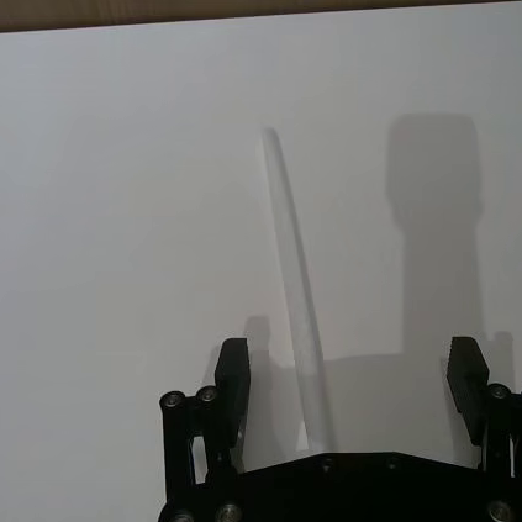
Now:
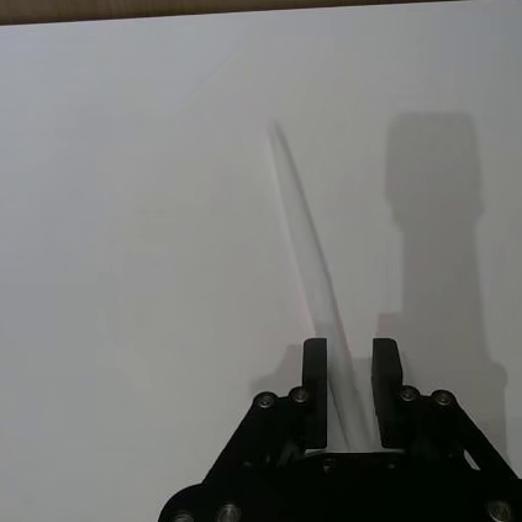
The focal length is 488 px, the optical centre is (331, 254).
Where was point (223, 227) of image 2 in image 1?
[223, 232]
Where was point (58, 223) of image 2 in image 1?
[58, 229]
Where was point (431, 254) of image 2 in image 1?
[430, 258]
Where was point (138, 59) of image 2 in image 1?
[138, 65]
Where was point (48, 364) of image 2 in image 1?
[48, 369]
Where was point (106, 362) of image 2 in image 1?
[106, 367]
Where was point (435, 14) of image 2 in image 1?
[434, 17]
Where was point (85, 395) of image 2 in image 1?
[85, 400]
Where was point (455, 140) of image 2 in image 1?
[455, 143]
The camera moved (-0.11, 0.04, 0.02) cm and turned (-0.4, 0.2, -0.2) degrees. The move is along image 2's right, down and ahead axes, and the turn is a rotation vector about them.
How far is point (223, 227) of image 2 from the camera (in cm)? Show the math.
Same point in image 1: (223, 232)
Lens distortion: small
Without the rotation = (223, 232) rotated by (0.4, -0.2, 0.2) degrees = (221, 228)
Shift in x = 221 - 223 = -2 px, too small to triangulate
Estimated depth ~ 22.1 cm
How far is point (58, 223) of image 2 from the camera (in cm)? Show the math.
Same point in image 1: (58, 229)
Lens distortion: small
Without the rotation = (58, 229) rotated by (0.4, -0.2, 0.2) degrees = (56, 225)
Shift in x = 56 - 58 = -2 px, too small to triangulate
Estimated depth ~ 21.4 cm
